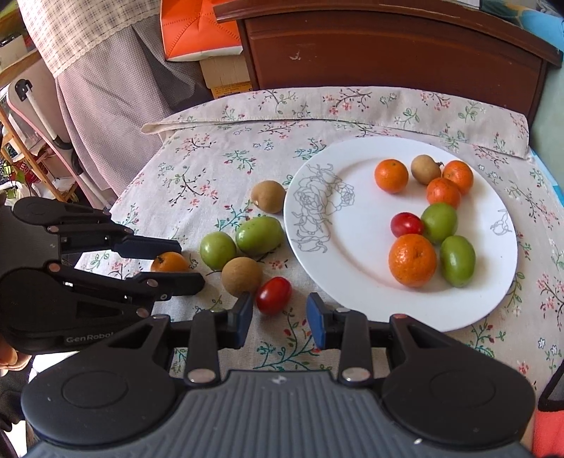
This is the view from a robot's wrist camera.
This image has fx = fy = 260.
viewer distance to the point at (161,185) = 284 mm
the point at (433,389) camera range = 46 mm
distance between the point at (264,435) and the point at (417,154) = 273 mm
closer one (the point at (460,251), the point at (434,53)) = the point at (460,251)
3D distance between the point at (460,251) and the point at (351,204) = 98 mm
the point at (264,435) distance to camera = 39 mm
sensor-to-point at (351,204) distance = 213 mm
